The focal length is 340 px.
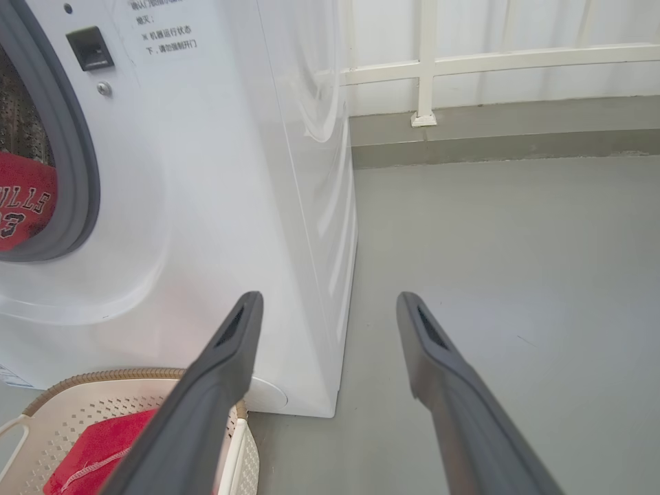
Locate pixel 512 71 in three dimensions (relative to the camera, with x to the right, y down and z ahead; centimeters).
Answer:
(57.0, -54.9, 105.4)

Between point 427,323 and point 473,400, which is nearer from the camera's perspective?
point 473,400

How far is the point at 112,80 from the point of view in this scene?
7.98 inches

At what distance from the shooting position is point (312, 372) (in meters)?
0.366

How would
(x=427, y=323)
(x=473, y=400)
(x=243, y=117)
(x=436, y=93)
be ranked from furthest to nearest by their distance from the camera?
(x=436, y=93)
(x=243, y=117)
(x=427, y=323)
(x=473, y=400)

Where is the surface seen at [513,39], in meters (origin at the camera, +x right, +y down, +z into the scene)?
(0.518, -0.587, 0.946)

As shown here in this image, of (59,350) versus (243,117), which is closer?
(243,117)

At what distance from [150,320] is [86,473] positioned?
0.500ft

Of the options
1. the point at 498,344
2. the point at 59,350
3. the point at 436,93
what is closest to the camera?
the point at 59,350

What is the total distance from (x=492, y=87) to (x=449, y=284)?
2.630 ft

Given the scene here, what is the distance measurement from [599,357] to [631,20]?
965mm

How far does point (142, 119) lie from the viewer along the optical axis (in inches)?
8.52

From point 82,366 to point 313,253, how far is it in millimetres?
368

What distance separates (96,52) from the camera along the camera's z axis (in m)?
0.192

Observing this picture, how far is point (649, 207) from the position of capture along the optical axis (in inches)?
28.36

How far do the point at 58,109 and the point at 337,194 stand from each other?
1.072 ft

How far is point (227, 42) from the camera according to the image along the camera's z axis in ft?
0.555

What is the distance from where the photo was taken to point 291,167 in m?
0.262

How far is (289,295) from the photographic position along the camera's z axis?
28.8 cm

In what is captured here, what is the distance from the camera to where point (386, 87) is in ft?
3.444

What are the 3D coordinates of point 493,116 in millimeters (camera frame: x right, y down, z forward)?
(502, -402, 1040)

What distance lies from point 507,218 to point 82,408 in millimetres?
837

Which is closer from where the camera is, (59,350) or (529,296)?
(59,350)
